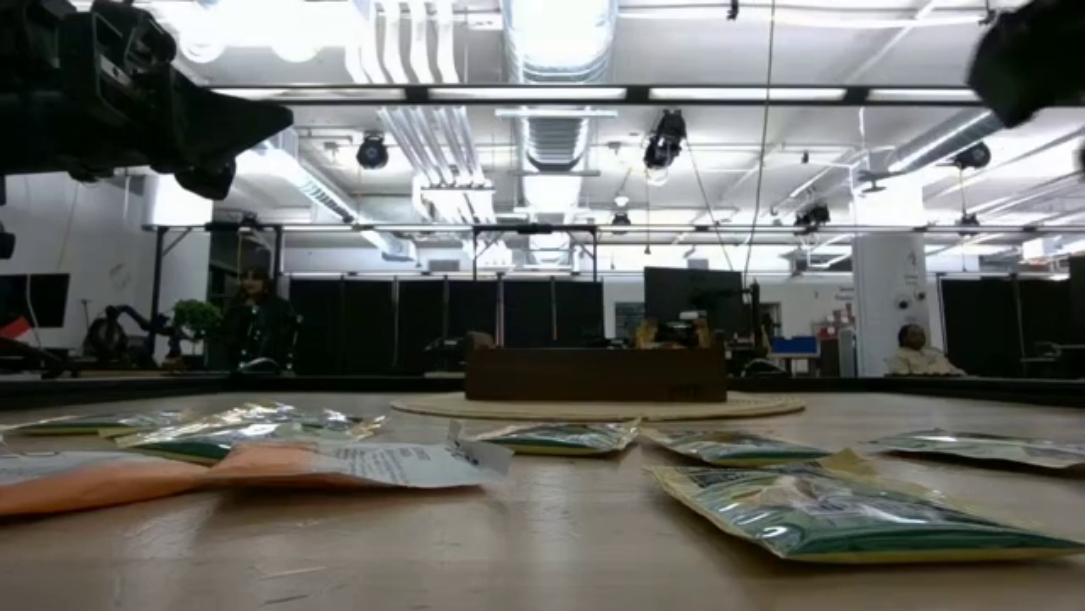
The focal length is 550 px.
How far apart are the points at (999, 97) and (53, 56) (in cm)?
48.6
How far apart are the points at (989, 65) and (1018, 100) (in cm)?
2.0
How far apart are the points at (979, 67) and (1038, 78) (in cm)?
3.2
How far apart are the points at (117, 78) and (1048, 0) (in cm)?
47.2
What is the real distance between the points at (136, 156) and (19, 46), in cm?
10.5
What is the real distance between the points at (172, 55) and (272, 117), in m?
0.107
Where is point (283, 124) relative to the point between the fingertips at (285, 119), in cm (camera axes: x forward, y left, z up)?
-0.4, -0.1, -0.5
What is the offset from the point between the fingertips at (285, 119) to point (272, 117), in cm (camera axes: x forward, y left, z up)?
-0.7, 0.7, -0.1
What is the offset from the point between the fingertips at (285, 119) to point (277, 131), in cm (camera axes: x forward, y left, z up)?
0.1, 0.7, -0.8
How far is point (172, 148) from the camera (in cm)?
37.5
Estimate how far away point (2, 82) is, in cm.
39.2
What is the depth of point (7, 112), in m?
0.365
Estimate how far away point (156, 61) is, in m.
0.416
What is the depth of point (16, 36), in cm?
37.8
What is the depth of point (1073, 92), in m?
0.250
